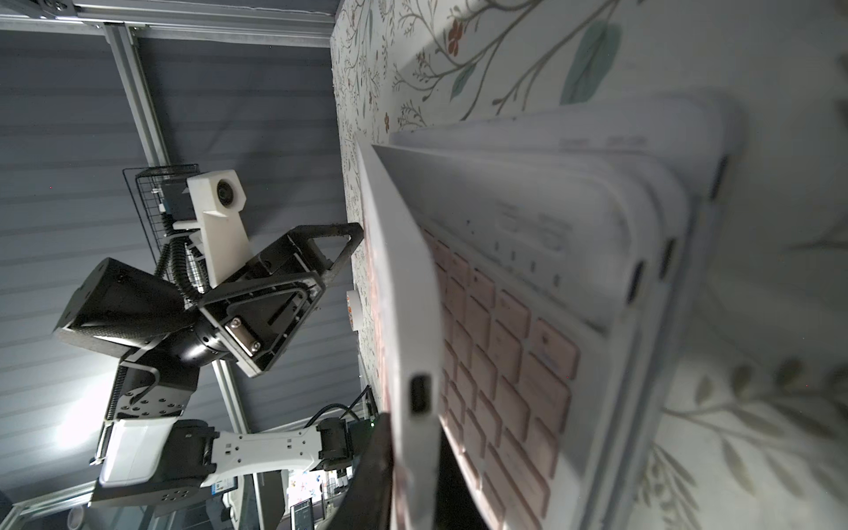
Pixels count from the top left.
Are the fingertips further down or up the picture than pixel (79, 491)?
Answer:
up
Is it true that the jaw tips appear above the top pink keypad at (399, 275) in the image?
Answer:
no
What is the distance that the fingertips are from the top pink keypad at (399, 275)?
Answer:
5.8 centimeters
